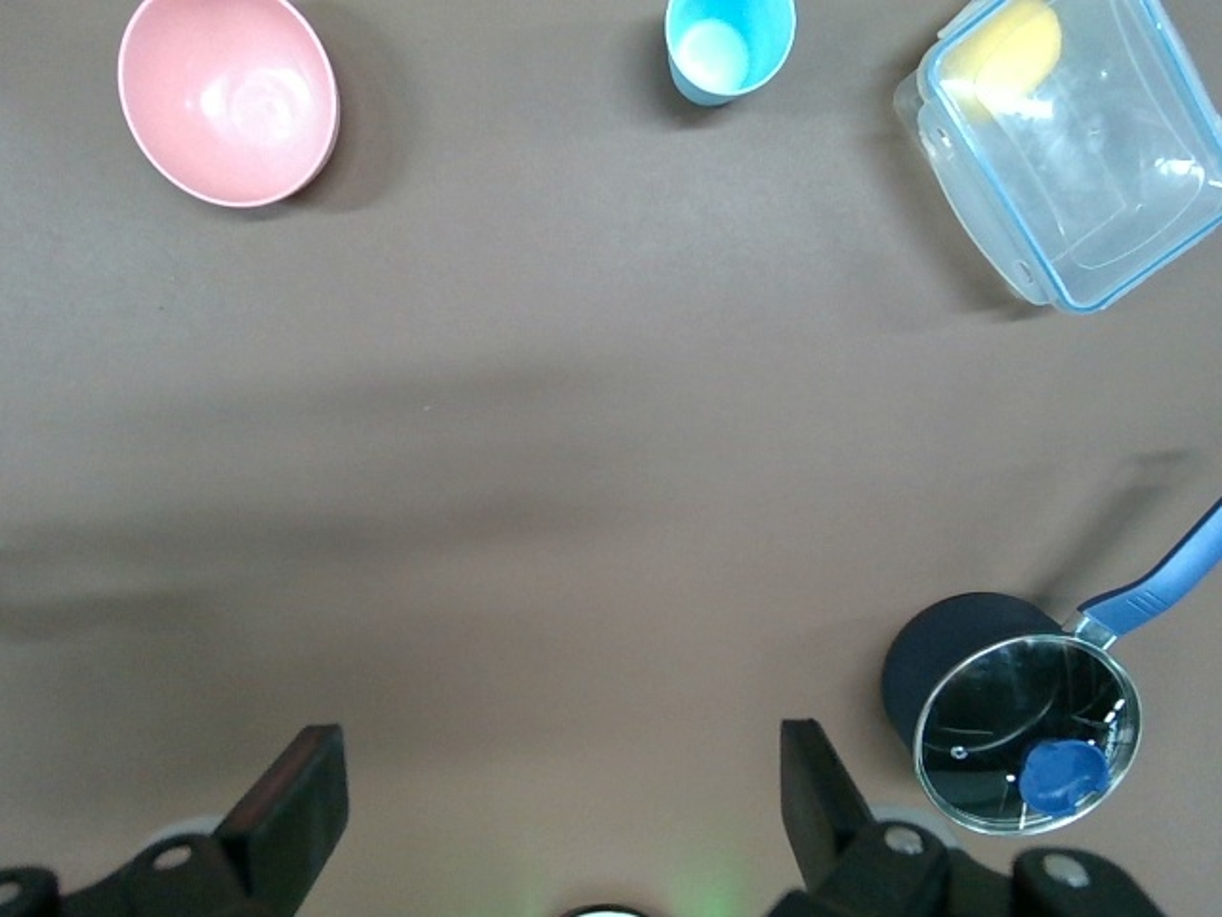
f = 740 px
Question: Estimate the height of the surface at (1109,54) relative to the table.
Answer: 0.048 meters.

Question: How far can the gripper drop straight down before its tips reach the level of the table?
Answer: 0.417 meters.

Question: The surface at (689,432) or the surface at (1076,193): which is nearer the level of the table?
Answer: The surface at (689,432).

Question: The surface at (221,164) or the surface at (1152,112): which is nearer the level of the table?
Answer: The surface at (221,164).

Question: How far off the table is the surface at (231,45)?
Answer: 0.018 meters.

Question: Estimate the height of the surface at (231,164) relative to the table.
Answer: 0.019 meters.

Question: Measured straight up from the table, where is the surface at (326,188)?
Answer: 0.000 meters.

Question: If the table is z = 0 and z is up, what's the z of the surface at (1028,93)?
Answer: 0.046 meters.

